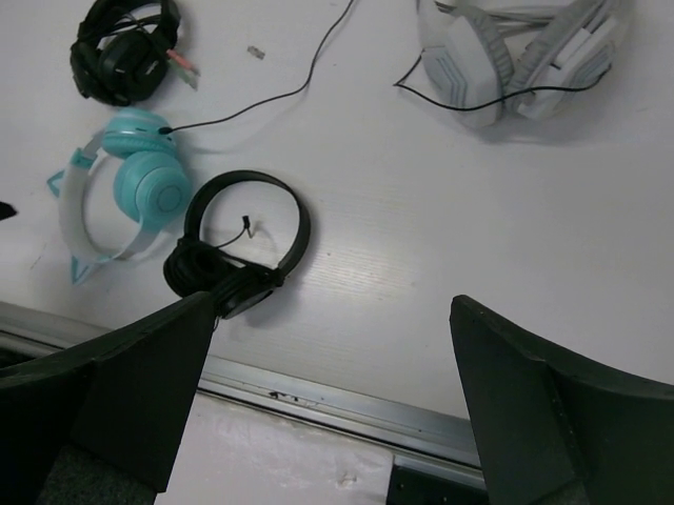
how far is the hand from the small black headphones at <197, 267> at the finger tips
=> My estimate: 12.6 in.
